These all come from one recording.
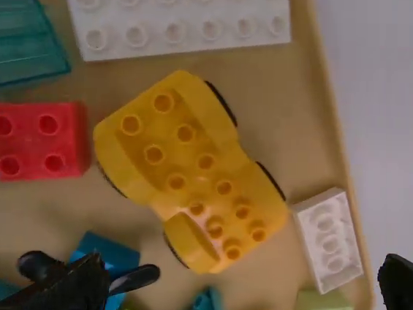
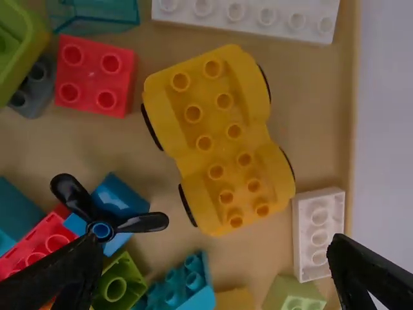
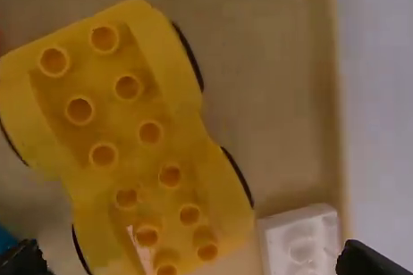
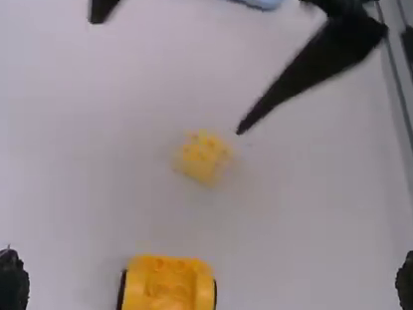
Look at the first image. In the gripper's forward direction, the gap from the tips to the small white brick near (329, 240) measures 3 inches.
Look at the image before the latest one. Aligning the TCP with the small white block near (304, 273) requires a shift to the right.
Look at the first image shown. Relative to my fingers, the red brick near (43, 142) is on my left.
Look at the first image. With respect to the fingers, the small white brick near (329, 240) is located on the right.
